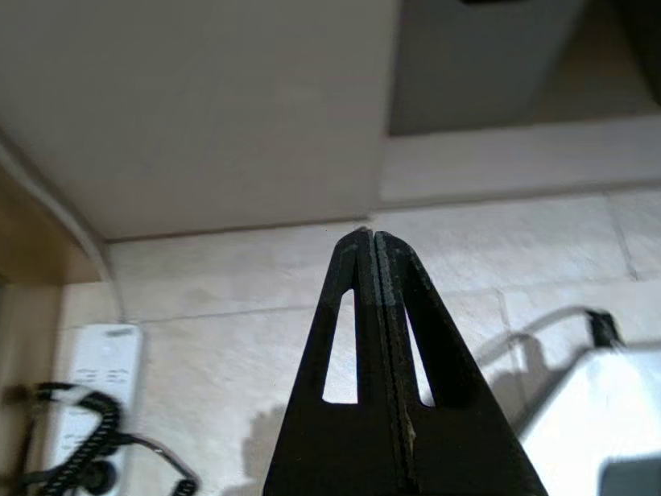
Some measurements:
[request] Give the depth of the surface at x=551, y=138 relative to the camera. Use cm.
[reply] ~82.5cm.
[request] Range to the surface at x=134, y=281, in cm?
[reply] ~78.1cm.
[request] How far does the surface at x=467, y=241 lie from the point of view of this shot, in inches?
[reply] ~31.2in.
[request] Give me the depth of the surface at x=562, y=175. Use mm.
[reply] ~800mm.
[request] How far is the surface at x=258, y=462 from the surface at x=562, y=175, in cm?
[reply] ~61.4cm.
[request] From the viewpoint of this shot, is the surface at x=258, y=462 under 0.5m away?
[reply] Nope.
